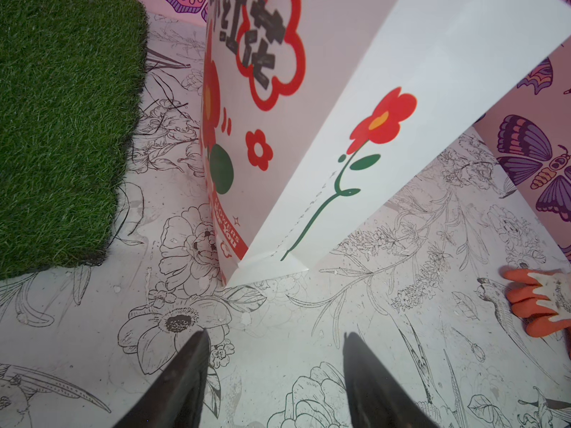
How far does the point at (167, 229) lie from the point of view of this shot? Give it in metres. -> roughly 0.269 m
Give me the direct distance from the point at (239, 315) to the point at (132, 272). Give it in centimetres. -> roughly 11.6 cm
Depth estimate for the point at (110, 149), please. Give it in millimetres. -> roughly 278 mm
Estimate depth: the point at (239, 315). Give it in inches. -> roughly 10.0 in
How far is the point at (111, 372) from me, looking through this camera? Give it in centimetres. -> roughly 19.9 cm
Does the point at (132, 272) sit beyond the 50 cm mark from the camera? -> no
